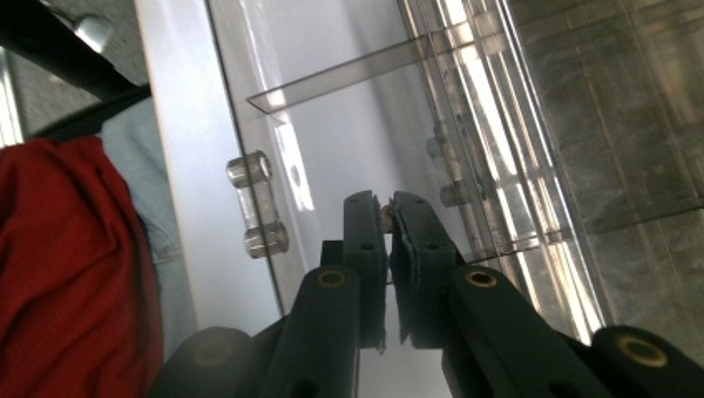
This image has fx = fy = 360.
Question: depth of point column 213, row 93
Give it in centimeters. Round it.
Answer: about 22 cm

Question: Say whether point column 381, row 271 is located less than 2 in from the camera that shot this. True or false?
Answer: false

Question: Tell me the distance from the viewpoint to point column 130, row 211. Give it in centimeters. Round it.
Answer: about 33 cm

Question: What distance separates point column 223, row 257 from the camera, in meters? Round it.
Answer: about 0.21 m

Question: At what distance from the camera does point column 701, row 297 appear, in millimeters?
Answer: about 83 mm

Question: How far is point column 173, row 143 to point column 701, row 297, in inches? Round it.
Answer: about 10 in

